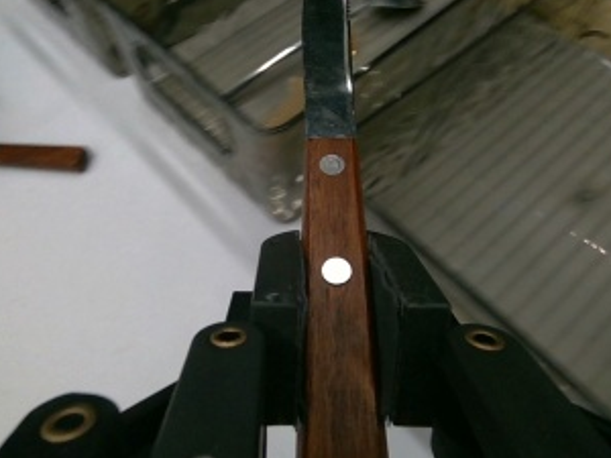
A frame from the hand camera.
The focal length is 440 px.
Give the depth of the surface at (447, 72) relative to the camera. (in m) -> About 0.200 metres from the camera.
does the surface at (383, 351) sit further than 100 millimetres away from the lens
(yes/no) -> No.
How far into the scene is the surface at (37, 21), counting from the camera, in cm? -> Roughly 34.4 centimetres.
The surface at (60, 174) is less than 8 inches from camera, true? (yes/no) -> No.
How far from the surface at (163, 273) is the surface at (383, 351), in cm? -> My estimate is 17.7 centimetres.
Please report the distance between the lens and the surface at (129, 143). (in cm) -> Somewhere near 27.5 centimetres.
